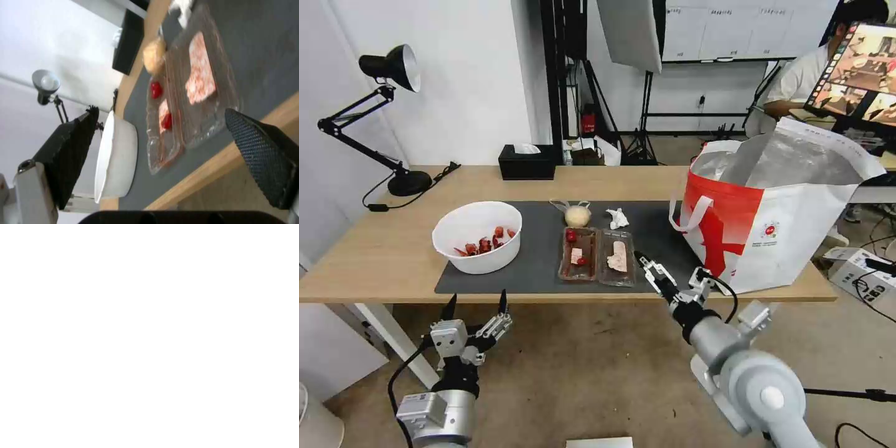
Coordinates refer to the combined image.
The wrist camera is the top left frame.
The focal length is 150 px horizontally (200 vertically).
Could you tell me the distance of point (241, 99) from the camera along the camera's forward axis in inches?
7.84

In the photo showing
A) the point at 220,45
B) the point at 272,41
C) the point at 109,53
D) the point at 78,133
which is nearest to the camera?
the point at 78,133

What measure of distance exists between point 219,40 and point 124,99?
59.8 cm

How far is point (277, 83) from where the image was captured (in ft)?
0.536

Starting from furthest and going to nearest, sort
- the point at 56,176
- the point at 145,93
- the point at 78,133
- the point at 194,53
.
the point at 145,93 → the point at 194,53 → the point at 78,133 → the point at 56,176

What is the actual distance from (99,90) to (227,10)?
0.929m

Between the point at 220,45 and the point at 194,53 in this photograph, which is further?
the point at 194,53

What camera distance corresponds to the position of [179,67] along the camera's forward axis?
0.340 metres

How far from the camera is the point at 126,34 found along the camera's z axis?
2.231 feet

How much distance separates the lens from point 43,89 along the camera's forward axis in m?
0.772

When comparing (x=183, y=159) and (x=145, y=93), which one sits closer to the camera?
(x=183, y=159)

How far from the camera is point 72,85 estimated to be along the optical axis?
99.5 cm

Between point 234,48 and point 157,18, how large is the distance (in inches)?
16.46

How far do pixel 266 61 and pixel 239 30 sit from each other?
62 mm

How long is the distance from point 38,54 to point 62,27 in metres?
0.210

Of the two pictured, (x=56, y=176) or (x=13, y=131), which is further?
(x=13, y=131)

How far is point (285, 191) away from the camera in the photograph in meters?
0.069

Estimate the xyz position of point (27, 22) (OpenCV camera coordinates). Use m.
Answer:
(-0.597, -0.324, 0.730)

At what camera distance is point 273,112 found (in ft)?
0.531

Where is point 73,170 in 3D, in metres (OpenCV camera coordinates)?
(-0.045, 0.027, 0.089)

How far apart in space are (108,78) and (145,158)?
2.162 feet

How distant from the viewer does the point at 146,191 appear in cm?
40.2

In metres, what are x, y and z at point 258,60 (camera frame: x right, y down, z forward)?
(0.136, -0.047, 0.187)
